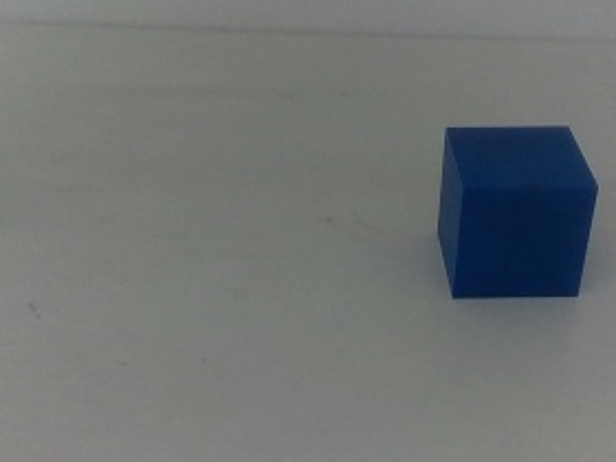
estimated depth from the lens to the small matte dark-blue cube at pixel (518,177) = 37.6 centimetres.
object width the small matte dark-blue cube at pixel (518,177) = 5.9 centimetres.
